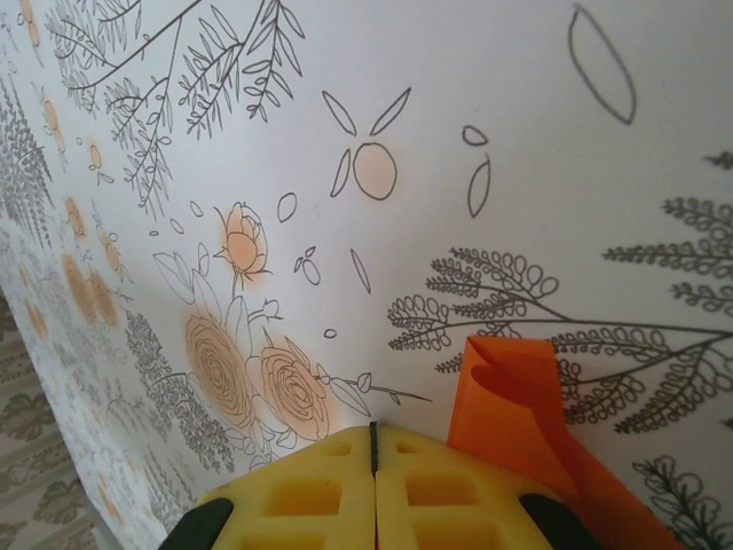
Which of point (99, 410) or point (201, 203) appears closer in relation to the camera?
point (201, 203)

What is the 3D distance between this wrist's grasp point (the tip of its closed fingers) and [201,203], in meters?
0.073

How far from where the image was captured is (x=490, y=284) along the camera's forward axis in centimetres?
6.4

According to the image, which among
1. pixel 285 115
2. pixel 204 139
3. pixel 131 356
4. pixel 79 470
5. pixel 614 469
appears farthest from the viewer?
pixel 79 470

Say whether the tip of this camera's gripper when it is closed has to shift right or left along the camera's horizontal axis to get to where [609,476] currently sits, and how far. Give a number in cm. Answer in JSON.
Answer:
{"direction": "right", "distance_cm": 3.1}

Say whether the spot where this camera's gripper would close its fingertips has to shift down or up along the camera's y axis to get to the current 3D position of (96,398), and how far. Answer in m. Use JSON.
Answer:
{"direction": "down", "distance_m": 0.050}

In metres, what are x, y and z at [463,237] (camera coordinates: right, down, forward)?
(0.013, -0.005, 0.064)

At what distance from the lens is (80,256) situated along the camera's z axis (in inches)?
8.44

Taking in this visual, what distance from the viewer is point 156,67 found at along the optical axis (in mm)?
109

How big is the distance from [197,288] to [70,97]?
89mm

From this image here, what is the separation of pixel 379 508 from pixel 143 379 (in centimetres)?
18.3

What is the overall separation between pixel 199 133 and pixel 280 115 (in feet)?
0.103

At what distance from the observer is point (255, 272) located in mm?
107

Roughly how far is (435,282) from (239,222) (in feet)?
0.181

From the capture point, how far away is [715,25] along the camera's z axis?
0.040 meters

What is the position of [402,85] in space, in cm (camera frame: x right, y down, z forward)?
(0.5, -2.7, 6.3)

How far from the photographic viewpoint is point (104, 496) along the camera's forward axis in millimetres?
450

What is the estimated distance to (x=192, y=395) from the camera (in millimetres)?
167

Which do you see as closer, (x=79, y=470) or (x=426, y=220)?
(x=426, y=220)

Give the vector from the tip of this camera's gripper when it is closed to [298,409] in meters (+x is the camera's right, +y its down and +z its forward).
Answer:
(-0.019, -0.001, 0.021)

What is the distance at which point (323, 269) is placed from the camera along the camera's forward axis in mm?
89

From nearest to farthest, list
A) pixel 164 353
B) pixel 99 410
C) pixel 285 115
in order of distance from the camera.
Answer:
pixel 285 115 < pixel 164 353 < pixel 99 410

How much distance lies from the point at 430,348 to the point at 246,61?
2.50 inches

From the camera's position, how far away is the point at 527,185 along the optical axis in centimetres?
5.6

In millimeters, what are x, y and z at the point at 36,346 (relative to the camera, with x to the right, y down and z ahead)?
(-336, 73, 445)

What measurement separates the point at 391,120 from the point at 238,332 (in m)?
0.079

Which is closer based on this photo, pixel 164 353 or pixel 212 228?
pixel 212 228
